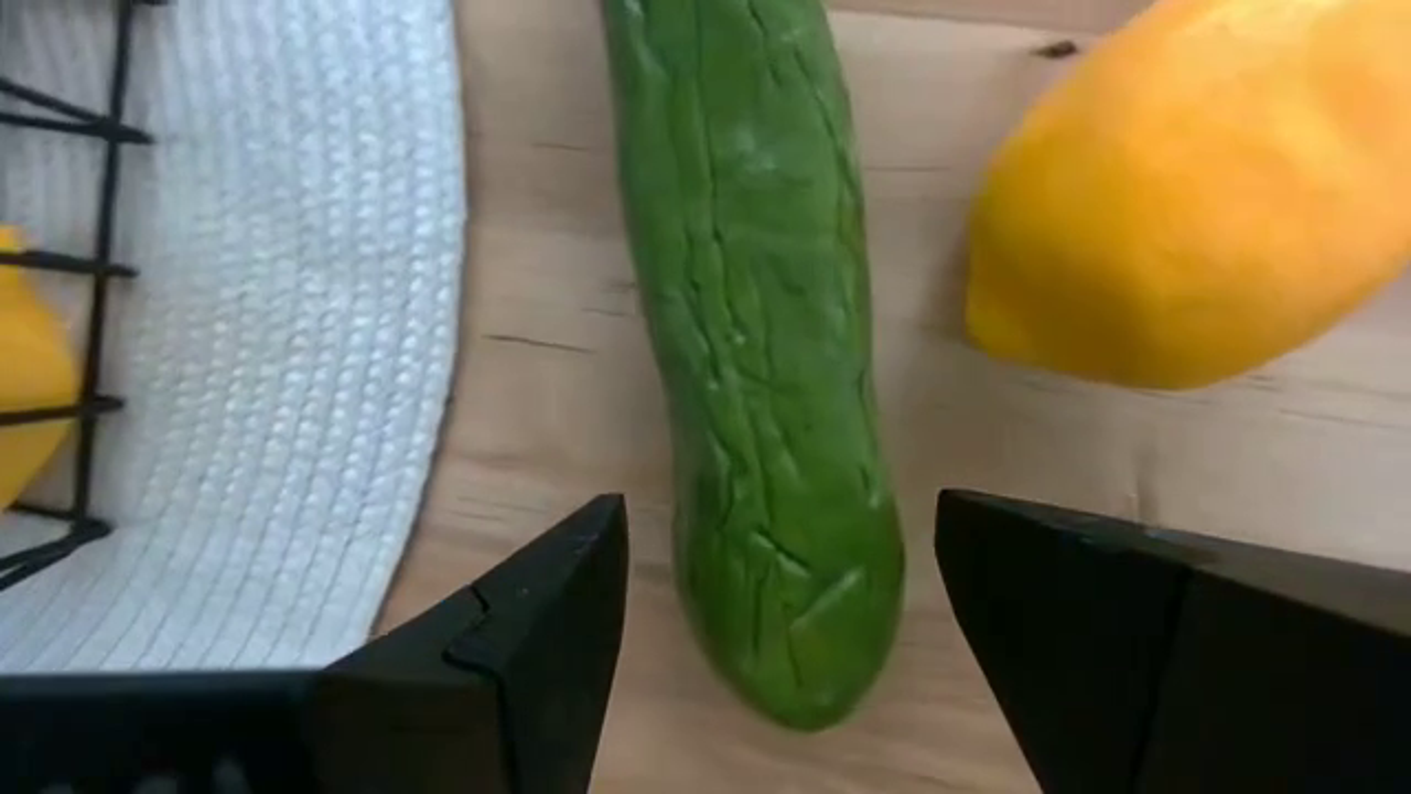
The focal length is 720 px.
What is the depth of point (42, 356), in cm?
12.6
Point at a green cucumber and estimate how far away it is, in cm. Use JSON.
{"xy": [759, 331], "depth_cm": 9.5}
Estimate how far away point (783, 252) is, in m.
0.10
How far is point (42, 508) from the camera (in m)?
0.14
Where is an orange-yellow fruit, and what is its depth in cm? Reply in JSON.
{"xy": [1202, 188], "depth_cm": 8.2}
